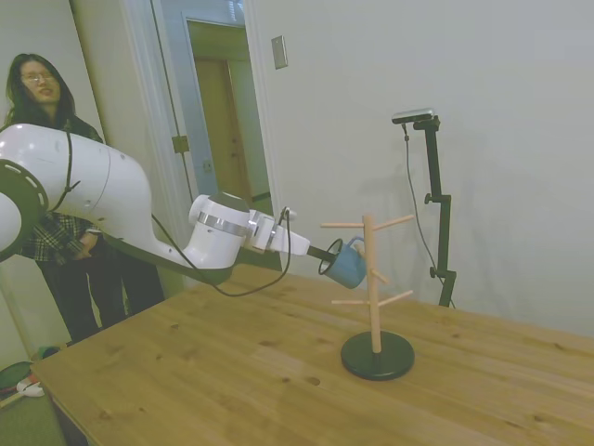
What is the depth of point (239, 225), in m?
0.691
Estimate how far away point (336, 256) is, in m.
0.819
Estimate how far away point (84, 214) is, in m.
0.503
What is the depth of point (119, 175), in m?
0.501
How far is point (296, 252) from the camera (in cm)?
72.0
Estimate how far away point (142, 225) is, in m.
0.554
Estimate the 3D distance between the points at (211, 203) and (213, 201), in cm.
0.7
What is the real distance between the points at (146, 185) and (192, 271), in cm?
18.8
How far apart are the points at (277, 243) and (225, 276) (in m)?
0.118
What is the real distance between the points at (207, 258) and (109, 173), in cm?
24.0
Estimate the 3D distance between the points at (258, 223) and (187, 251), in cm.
16.0
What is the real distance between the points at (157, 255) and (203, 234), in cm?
10.1
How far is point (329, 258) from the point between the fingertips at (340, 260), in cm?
3.1
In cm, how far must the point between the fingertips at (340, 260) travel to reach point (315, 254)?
6.5
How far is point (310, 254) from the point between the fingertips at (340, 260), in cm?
7.6
